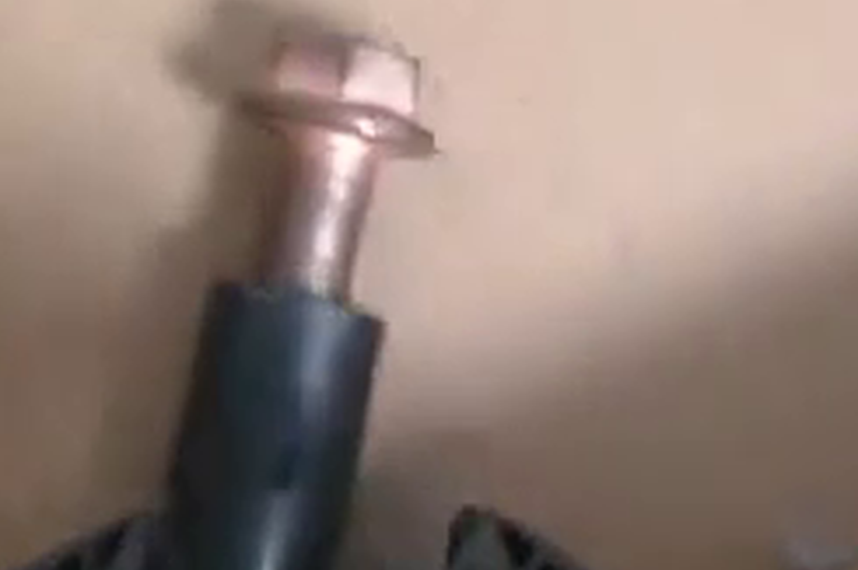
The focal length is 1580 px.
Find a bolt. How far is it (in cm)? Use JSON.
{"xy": [341, 99], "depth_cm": 15.5}
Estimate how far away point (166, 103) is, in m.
0.170
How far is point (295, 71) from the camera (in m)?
0.157
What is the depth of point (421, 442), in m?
0.166
